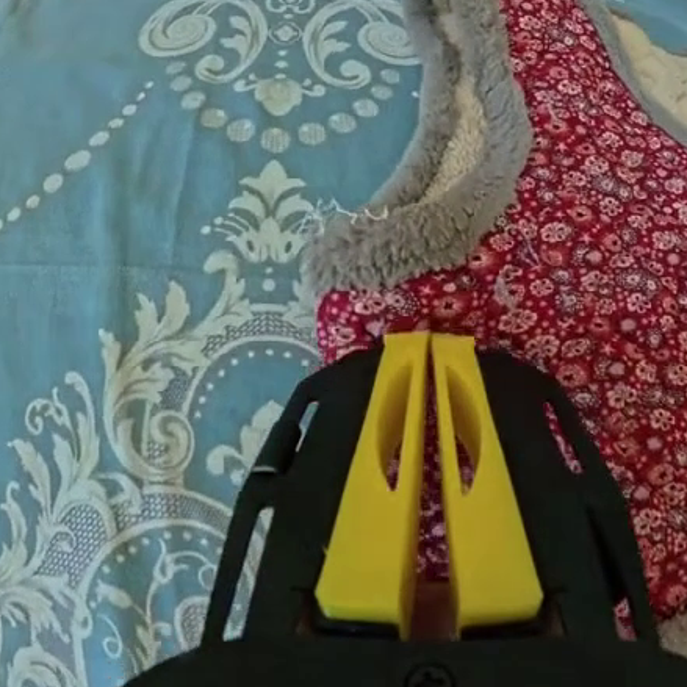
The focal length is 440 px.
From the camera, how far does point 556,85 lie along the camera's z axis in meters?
0.24

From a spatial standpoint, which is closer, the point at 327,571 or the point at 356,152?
the point at 327,571

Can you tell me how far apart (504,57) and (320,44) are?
137mm

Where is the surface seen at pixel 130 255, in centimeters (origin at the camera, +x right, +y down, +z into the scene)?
(-11.8, -4.7, 23.0)

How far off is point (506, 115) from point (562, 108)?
0.141 feet

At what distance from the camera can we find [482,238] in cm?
20.6

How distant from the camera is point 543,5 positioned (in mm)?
246

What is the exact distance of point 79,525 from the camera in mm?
184

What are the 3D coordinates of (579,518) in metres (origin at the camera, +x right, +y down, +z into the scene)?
(0.041, 0.032, 0.067)

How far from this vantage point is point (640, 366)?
0.19 meters

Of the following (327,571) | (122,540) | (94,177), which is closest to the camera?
(327,571)

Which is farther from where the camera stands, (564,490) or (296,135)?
(296,135)

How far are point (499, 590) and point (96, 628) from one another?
0.20 meters

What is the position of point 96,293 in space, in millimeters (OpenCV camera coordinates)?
(-135, -27, 222)

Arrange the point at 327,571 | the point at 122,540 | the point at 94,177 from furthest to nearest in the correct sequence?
1. the point at 94,177
2. the point at 122,540
3. the point at 327,571

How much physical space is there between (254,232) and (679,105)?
36.8 centimetres

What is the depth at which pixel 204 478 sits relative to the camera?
0.644ft

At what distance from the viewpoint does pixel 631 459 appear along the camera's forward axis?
17.6 centimetres

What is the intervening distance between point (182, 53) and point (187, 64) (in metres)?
0.02

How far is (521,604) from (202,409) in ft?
0.58

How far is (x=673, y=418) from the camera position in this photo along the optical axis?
0.596ft

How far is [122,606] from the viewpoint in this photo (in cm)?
17.2

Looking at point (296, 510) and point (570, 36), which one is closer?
point (296, 510)
